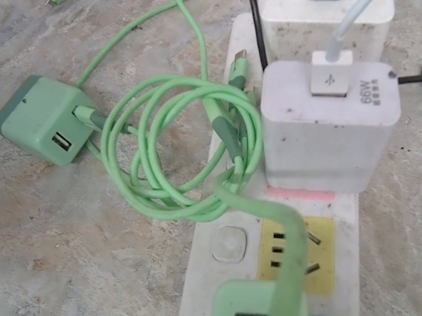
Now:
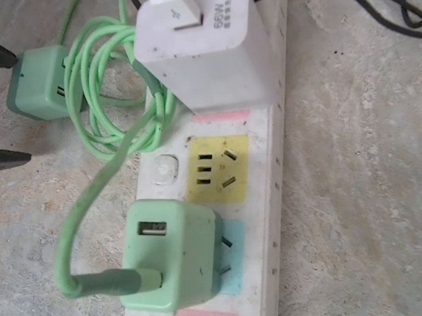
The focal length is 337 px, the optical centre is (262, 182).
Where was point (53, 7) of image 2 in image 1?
[87, 45]
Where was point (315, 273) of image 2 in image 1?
out of view
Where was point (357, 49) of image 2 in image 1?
out of view
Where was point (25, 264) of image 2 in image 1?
out of view
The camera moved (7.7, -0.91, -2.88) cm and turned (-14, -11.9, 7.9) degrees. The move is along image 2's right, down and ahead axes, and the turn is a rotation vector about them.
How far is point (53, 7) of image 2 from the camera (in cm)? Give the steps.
In image 1: (87, 45)
Lens distortion: small, but non-square pixels can throw off triangulation
Depth by eye ≈ 28.3 cm
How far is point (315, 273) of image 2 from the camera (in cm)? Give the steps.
In image 1: out of view, so can't triangulate
Depth by eye ≈ 18.7 cm
